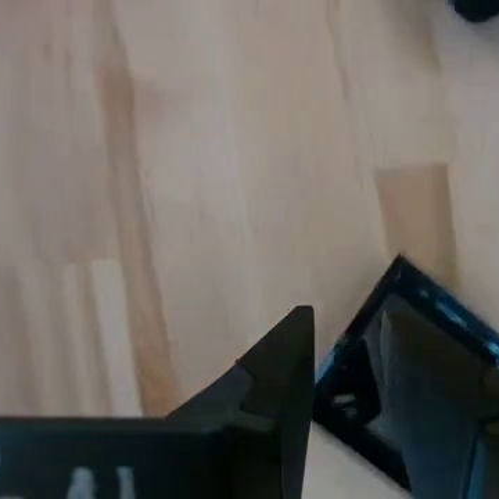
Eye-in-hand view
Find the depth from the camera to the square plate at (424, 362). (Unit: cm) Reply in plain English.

The camera is 7.7 cm from the square plate at (424, 362).

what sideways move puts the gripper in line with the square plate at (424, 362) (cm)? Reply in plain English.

Probably 0.9 cm to the right.

